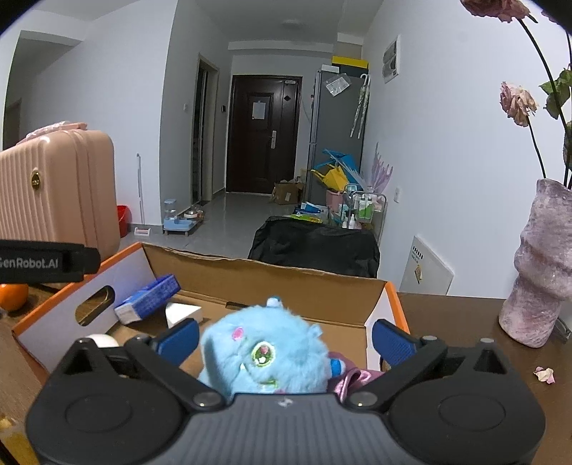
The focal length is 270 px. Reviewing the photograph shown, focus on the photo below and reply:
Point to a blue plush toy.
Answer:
(266, 352)

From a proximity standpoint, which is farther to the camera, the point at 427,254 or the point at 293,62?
the point at 293,62

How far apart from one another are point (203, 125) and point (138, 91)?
4.644 ft

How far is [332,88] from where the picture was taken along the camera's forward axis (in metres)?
2.292

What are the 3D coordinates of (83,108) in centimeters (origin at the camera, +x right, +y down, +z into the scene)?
(-226.7, -167.1, 195.0)

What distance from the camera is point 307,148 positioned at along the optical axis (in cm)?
423.6

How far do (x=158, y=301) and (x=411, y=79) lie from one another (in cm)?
172.0

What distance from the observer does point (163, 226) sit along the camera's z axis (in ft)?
8.415

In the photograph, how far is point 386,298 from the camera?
269 mm

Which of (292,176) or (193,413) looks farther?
(292,176)

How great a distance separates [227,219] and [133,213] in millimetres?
1167

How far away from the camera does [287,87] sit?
12.368 feet

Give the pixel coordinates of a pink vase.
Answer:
(541,264)

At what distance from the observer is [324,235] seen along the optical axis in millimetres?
1031

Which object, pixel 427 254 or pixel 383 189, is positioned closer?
pixel 427 254

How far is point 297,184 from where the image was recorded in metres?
3.989

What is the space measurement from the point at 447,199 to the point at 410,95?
0.819 metres

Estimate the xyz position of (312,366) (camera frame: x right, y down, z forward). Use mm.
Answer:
(13, 53, 123)

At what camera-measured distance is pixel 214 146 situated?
3.687 m
